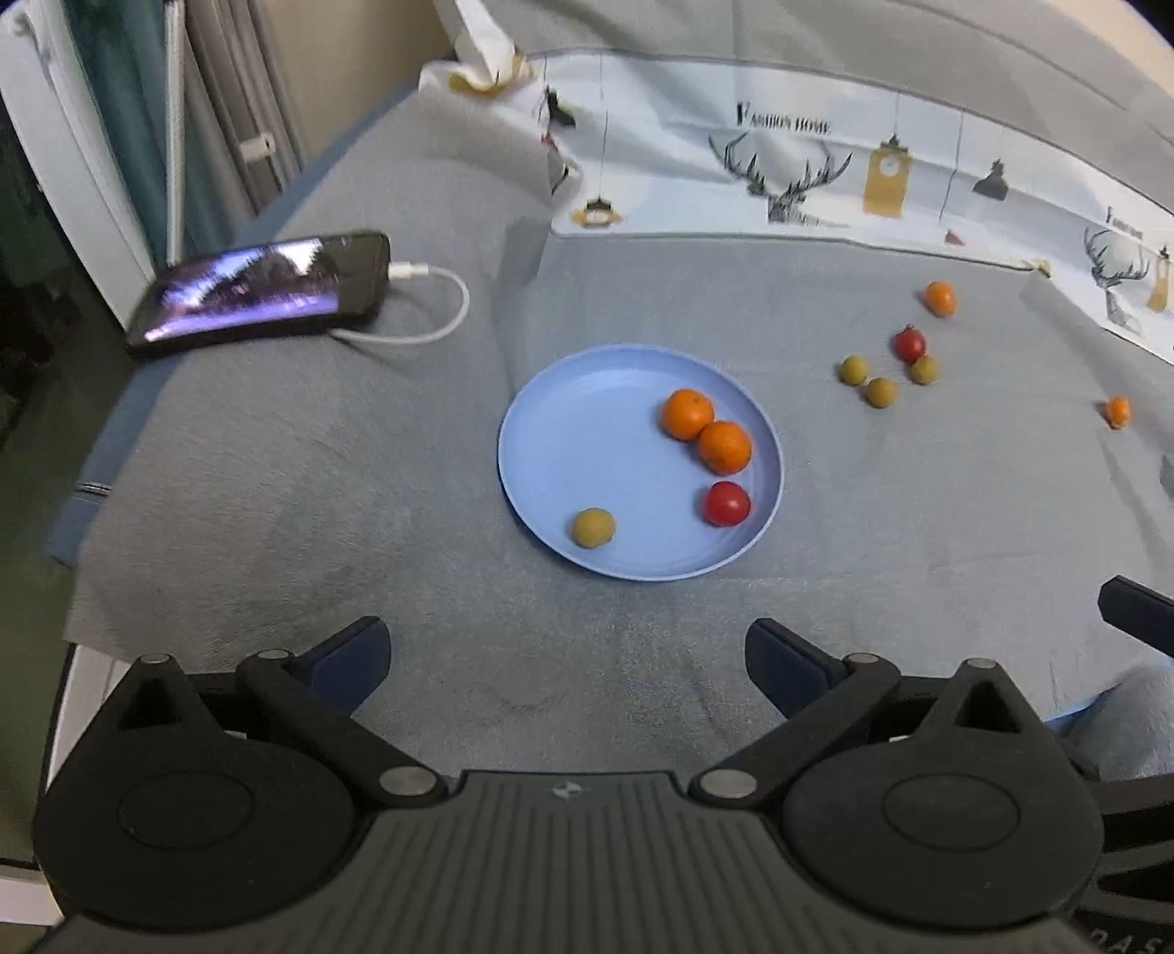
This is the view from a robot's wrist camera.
Estimate, in the real 3D scene, the distance from the blue plate at (573, 412) to the red tomato at (727, 503).
0.133 m.
I'm about to grab the blue plate. How wide is it?
0.196 m.
In this picture, how far from the camera is the phone?
0.248 m.
Depth comparison between the red tomato and the printed white cloth: which is farther?
The printed white cloth.
how far apart the printed white cloth at (844, 184) and the phone at (265, 290)
0.670 m.
